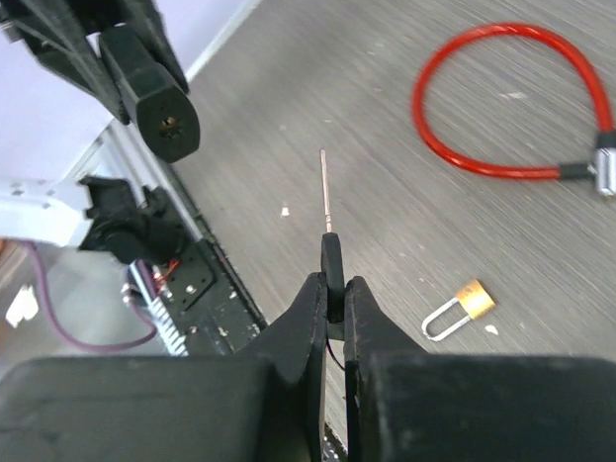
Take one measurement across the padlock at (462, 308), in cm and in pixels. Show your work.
True size ≈ 7.4 cm
Edges: (424, 335), (486, 292)
Size in the image = √((486 - 424)² + (335 - 292)²) = 75 px
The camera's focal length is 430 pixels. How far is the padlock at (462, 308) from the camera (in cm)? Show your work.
Distance = focal length × true size / size in the image = 430 × 7.4 / 75 = 42.4 cm
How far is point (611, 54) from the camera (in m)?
0.411
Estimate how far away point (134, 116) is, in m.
0.201
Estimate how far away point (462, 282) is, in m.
0.421
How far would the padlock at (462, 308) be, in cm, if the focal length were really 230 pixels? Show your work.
Distance = focal length × true size / size in the image = 230 × 7.4 / 75 = 22.7 cm
